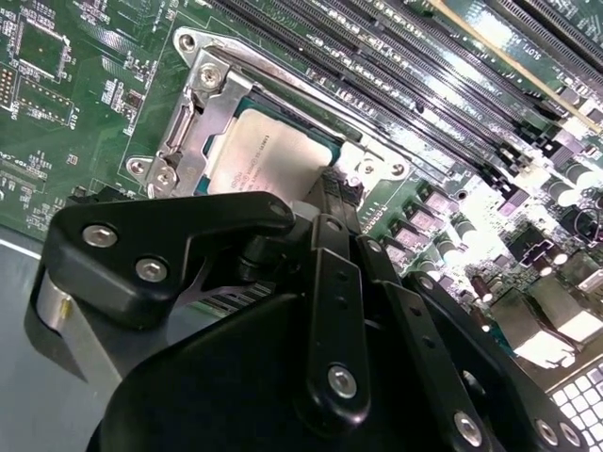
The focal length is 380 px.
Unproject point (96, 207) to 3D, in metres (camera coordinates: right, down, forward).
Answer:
(-0.042, -0.003, 0.077)

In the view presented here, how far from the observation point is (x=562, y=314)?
0.542ft

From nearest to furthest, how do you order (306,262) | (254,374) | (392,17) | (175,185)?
(254,374), (306,262), (392,17), (175,185)

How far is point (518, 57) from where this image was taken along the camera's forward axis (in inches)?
5.14

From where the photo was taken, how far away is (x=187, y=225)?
0.09 metres

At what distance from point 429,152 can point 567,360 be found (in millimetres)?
118

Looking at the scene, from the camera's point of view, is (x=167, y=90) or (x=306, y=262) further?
(x=167, y=90)

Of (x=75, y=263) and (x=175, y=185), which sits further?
(x=175, y=185)

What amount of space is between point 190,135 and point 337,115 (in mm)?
57

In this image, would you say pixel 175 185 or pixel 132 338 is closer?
pixel 132 338

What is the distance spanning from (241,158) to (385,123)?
58 millimetres

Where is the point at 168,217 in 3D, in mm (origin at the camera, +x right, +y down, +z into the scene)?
(-30, -1, 86)

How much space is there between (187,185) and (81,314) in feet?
0.30

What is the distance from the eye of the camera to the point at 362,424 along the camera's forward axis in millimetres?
65

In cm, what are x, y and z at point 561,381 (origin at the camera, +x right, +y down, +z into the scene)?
(12.1, 7.3, 17.1)

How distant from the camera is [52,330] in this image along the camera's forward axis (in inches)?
2.98

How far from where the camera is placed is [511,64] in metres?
0.13

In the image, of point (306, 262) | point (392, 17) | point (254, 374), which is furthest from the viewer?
point (392, 17)

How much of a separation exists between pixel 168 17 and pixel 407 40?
0.08 m

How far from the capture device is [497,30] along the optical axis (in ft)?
0.41

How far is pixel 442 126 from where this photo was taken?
0.473 feet

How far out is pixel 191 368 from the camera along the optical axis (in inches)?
2.39

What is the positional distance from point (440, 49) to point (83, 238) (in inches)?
4.92
